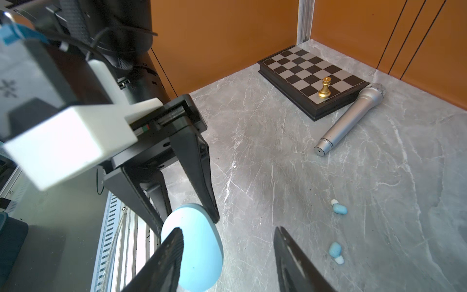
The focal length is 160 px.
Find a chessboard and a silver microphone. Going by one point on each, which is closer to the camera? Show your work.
Chessboard: pixel (313, 76), depth ≈ 48.6 cm
Silver microphone: pixel (350, 118), depth ≈ 37.4 cm
Depths: 37.4 < 48.6
Closer: silver microphone
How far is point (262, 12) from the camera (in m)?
0.633
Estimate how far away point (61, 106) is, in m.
0.056
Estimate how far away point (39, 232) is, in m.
0.432
